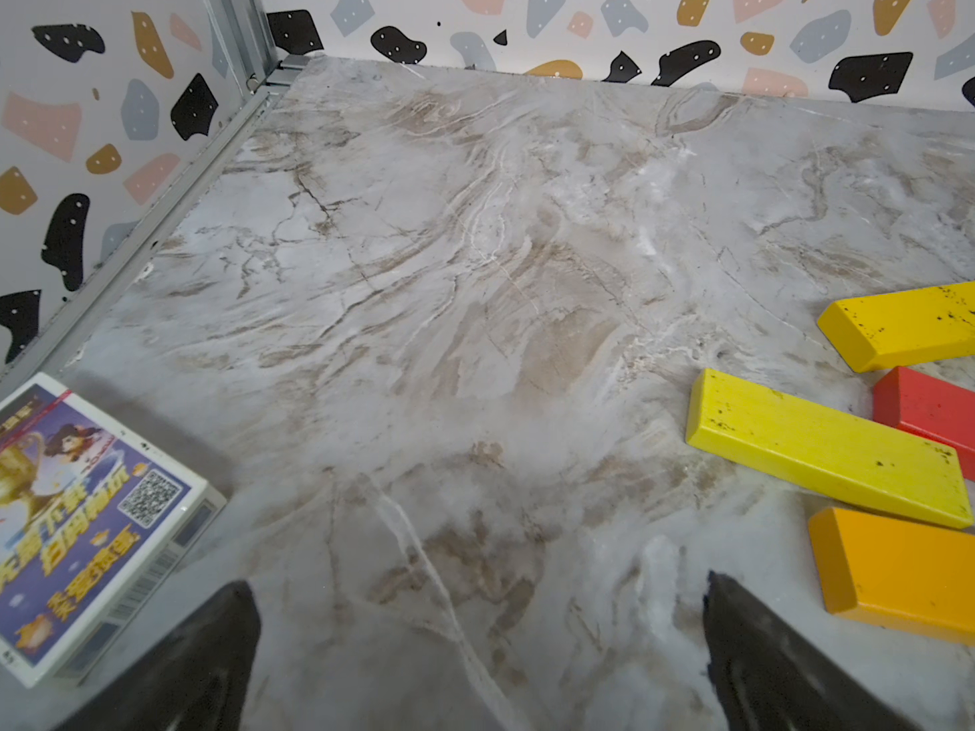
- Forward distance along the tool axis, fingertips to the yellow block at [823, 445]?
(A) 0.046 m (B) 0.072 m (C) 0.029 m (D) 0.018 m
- (B)
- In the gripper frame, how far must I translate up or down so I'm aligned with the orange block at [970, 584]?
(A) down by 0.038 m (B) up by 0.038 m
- (A)
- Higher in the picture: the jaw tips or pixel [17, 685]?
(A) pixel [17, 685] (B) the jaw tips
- (B)
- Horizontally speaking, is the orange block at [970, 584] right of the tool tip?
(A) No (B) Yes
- (B)
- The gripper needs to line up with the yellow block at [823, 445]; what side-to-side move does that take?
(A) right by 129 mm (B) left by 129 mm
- (A)
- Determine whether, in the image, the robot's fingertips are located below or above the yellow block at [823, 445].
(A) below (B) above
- (A)
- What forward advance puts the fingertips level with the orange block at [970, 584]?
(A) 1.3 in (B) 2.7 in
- (A)
